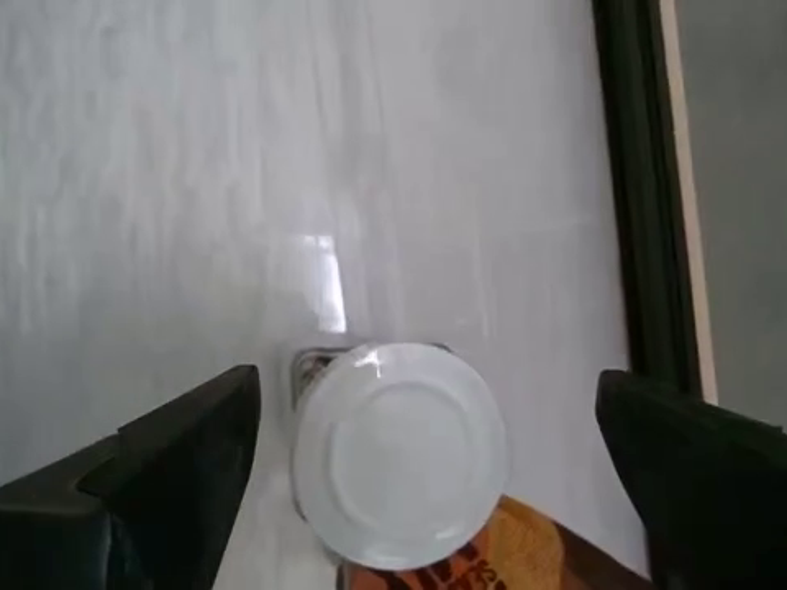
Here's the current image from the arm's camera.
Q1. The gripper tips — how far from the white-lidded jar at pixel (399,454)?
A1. ~1.5cm

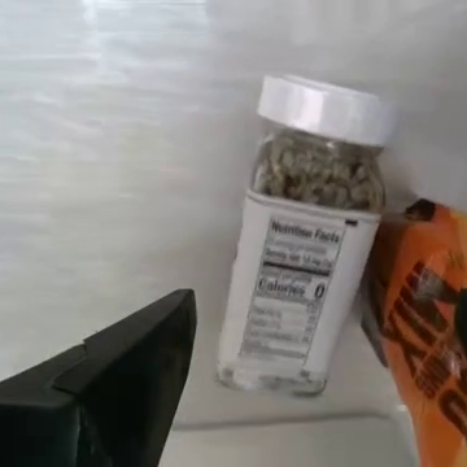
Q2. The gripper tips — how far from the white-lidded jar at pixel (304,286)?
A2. ~2.6cm

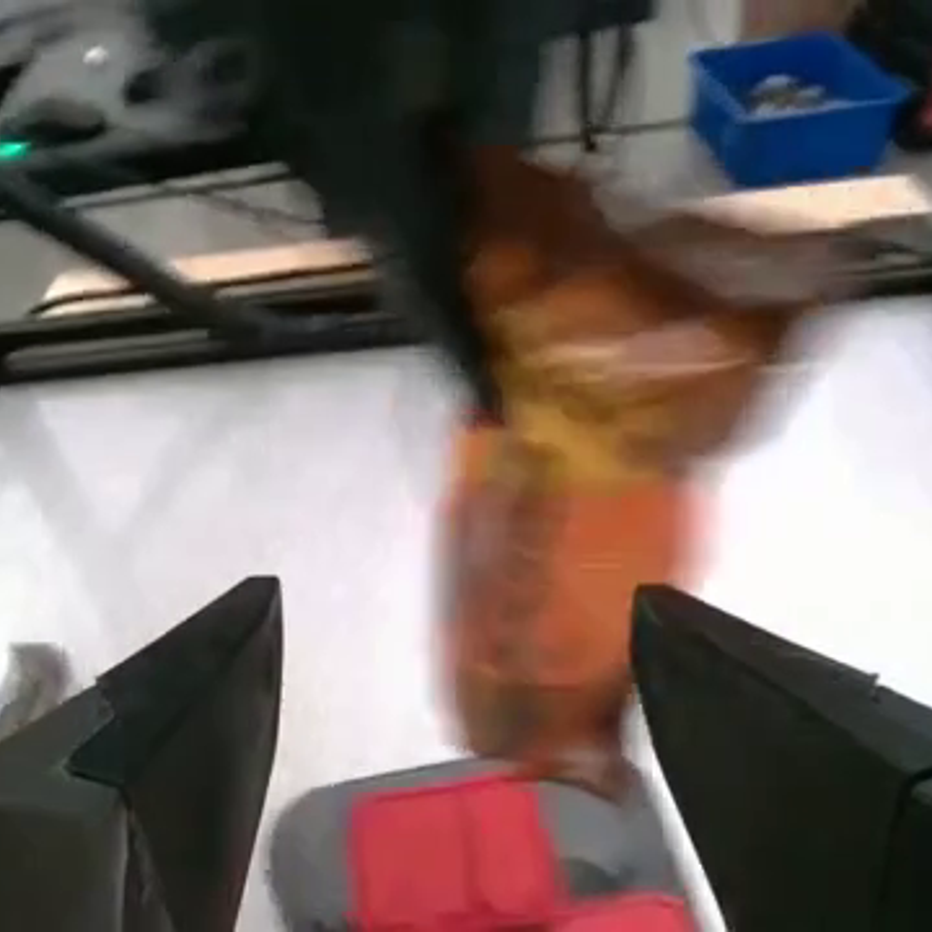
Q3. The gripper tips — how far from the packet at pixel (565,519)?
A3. ~3.0cm

